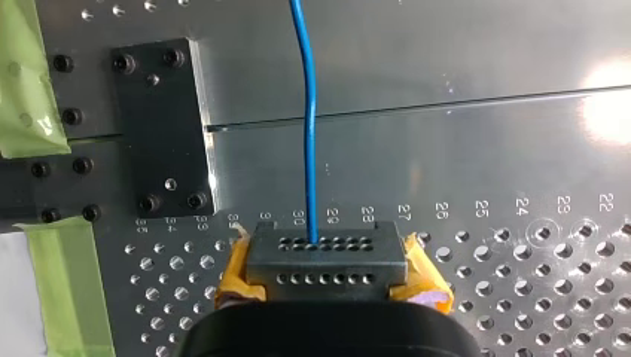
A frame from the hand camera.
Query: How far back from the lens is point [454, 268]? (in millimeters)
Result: 248 millimeters
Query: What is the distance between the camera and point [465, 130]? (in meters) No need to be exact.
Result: 0.23 meters
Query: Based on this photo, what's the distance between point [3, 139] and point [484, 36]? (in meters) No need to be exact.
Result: 0.29 meters
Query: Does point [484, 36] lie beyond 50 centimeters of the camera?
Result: No
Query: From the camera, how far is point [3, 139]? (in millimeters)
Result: 281 millimeters
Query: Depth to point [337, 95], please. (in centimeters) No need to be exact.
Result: 24 centimeters
